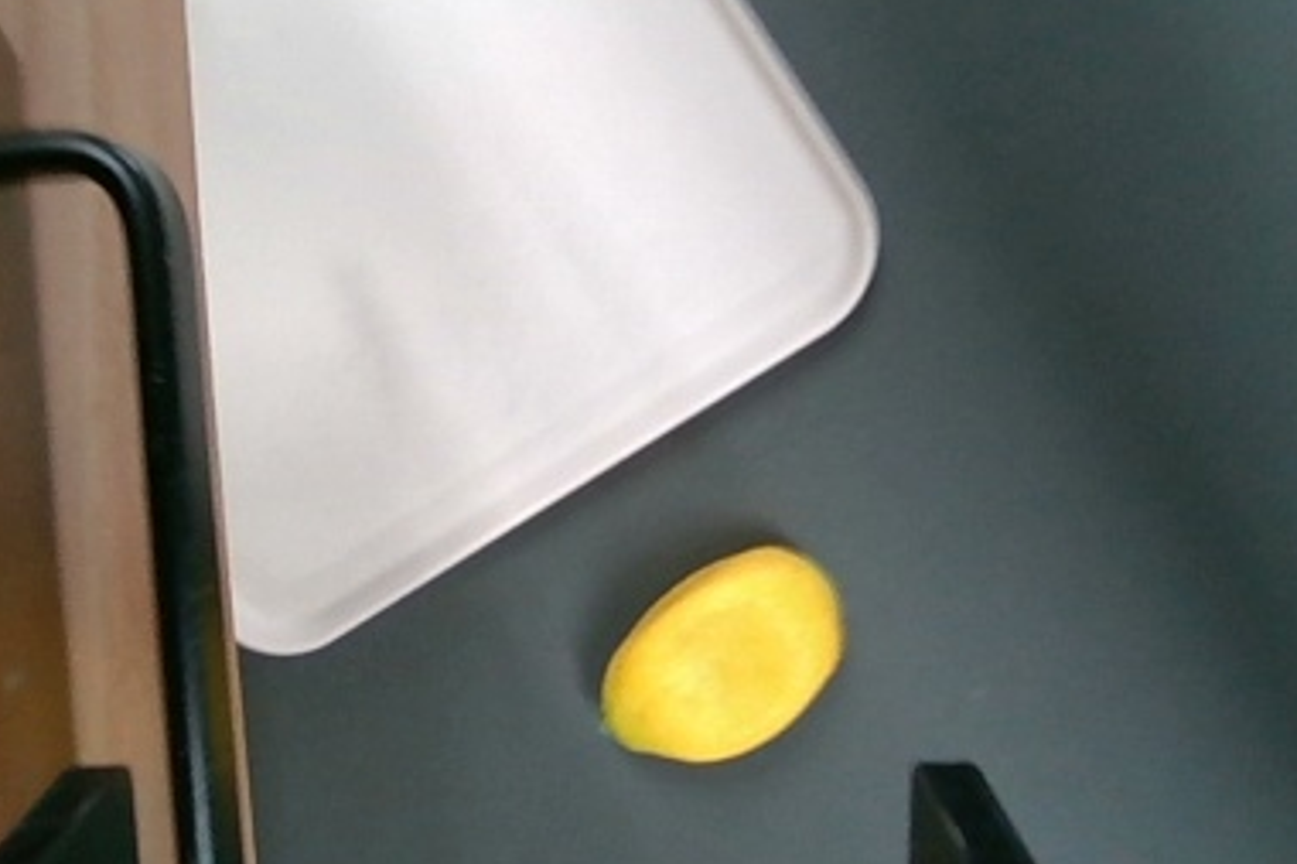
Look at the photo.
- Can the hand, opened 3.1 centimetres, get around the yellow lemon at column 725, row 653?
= no
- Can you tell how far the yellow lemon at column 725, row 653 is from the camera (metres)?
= 0.41
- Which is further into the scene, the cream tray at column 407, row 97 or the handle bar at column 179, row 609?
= cream tray
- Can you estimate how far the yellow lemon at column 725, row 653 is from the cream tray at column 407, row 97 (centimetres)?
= 22
